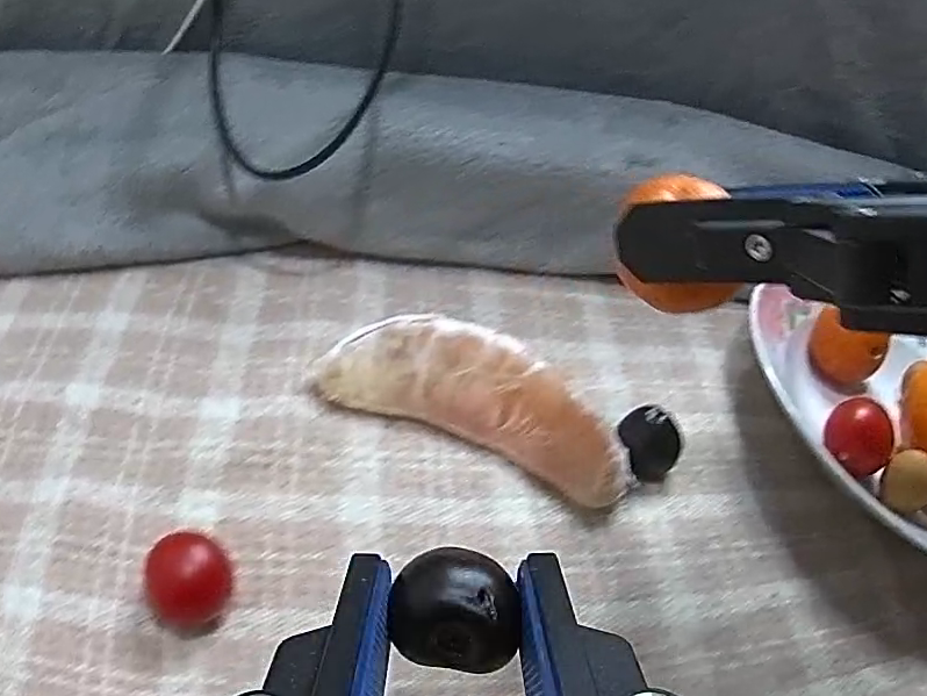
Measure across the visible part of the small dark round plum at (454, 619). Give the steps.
True size: about 2.1 cm
Edge pixels: (447, 667), (465, 549)
Size in the image = sqrt((465 - 447)^2 + (667 - 549)^2) = 119 px
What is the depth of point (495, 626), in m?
0.114
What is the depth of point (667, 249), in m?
0.150
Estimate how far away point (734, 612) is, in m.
0.216
